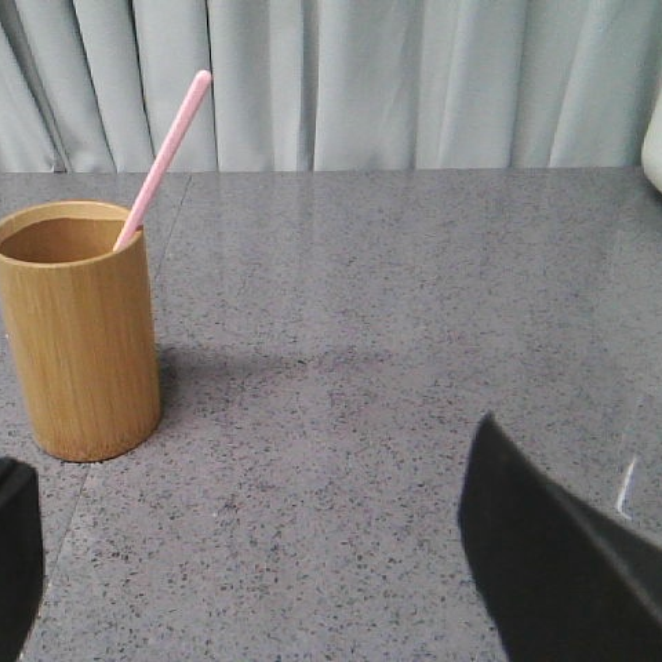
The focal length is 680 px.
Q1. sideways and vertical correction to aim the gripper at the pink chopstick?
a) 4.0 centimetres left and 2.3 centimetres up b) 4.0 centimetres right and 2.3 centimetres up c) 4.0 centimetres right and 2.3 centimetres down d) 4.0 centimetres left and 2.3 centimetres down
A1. a

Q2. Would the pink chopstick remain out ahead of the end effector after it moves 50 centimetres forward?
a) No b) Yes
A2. a

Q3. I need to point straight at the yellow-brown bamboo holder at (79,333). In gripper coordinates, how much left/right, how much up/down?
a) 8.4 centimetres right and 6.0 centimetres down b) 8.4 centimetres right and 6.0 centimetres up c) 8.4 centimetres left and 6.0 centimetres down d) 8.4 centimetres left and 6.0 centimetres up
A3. c

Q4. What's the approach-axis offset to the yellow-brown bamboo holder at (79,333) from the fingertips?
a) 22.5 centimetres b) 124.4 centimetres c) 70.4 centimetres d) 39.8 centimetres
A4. a

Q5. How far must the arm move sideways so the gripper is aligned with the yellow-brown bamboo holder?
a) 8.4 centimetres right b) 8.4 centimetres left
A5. b

